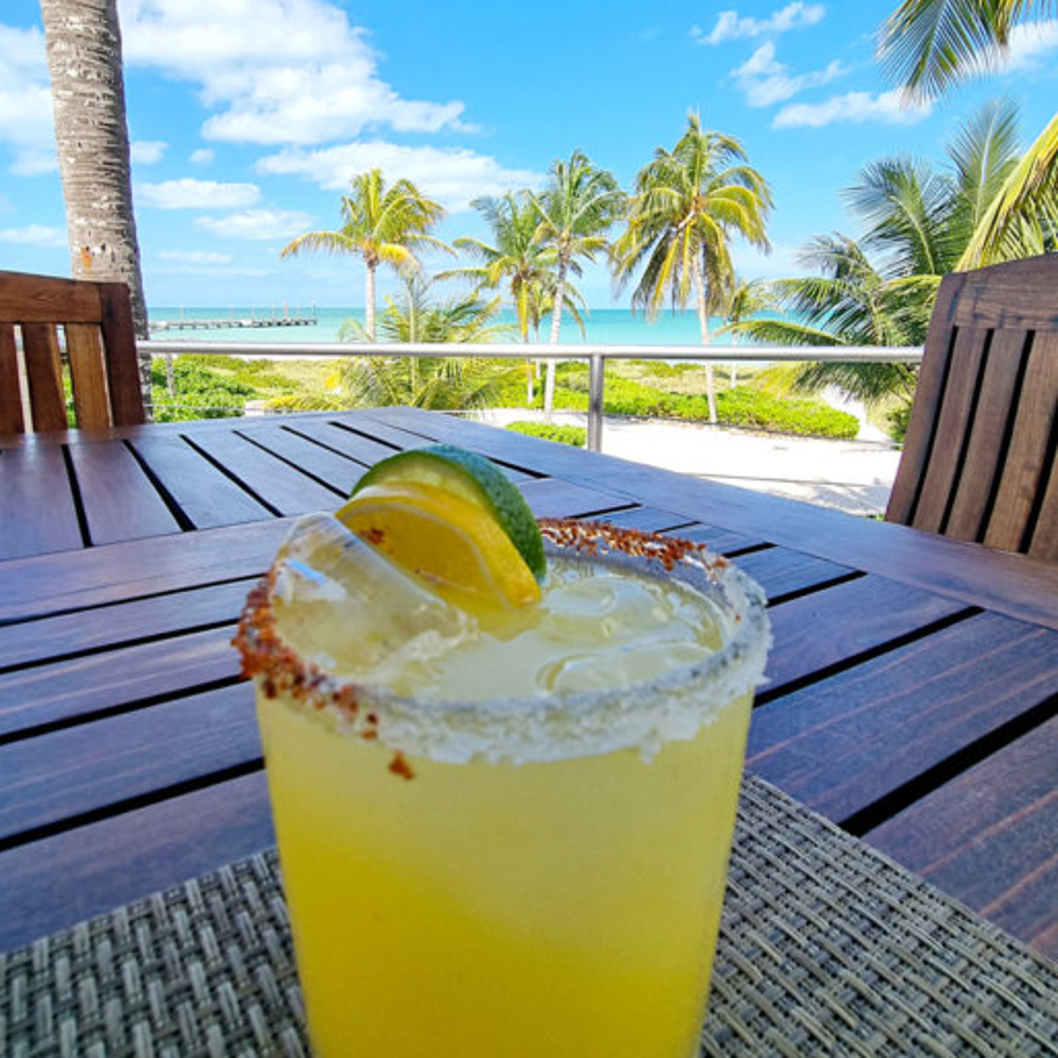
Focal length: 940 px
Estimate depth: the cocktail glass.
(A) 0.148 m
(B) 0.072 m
(A)
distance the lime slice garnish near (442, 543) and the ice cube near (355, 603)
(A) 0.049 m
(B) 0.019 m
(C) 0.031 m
(B)
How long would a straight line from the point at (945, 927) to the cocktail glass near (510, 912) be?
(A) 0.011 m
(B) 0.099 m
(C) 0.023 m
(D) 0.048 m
(B)
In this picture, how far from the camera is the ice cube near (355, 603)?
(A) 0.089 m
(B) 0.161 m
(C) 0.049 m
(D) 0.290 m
(B)
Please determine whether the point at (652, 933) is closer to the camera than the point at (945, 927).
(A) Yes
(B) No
(A)
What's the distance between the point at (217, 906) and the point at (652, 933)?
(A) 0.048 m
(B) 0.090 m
(B)
